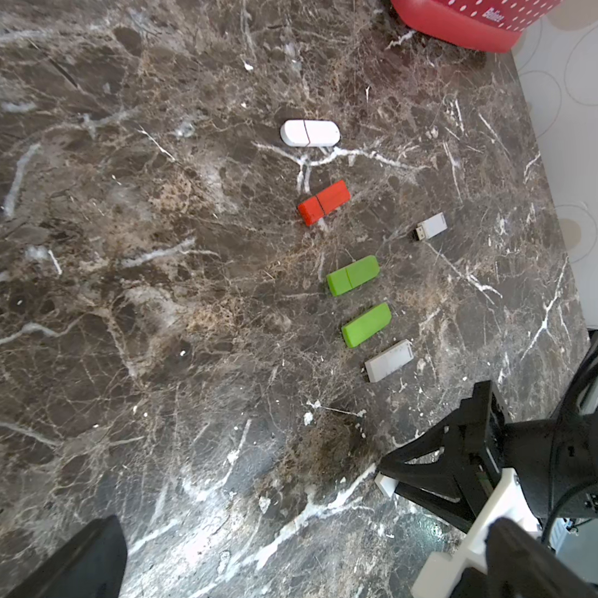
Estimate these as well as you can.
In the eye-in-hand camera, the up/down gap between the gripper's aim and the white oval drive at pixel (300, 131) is 3 inches up.
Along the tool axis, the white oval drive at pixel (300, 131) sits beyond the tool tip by 11 inches.
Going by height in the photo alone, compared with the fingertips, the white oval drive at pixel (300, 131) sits higher.
